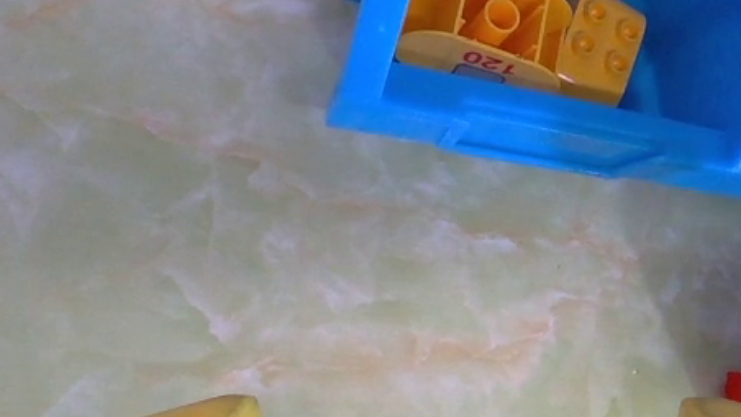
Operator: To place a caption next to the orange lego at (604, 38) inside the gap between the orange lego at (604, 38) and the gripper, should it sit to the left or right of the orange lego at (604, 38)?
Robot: left
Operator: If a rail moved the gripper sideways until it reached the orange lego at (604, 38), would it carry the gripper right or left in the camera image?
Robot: right
